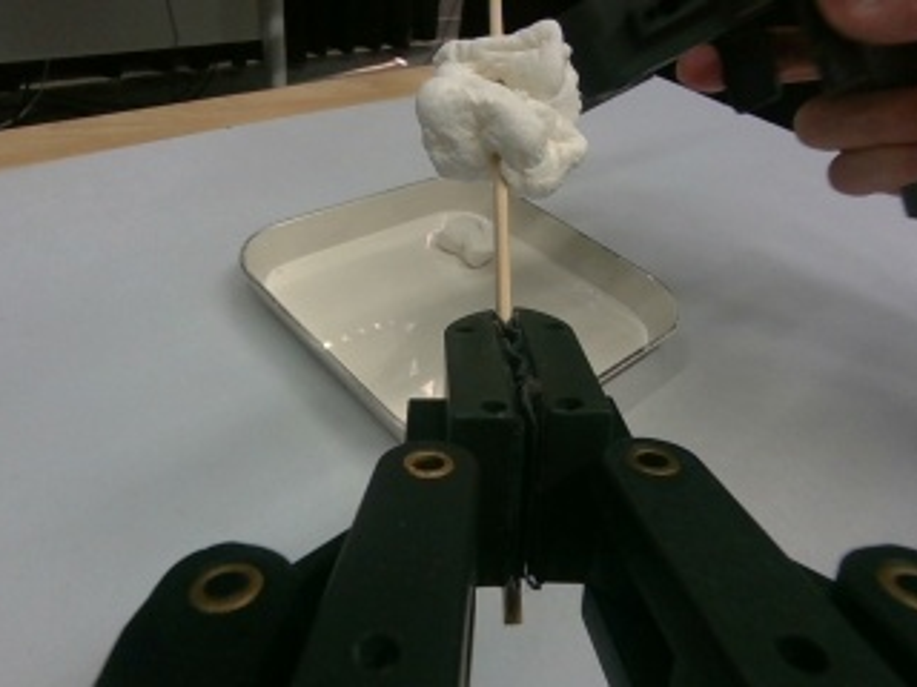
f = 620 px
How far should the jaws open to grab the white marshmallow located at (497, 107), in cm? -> It measures about 4.5 cm.
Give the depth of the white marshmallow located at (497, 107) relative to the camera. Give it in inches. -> 6.5 in from the camera.
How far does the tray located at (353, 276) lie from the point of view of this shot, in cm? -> 28.7 cm, roughly.
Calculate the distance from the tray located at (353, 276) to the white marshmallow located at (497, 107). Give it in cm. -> Approximately 13.7 cm.
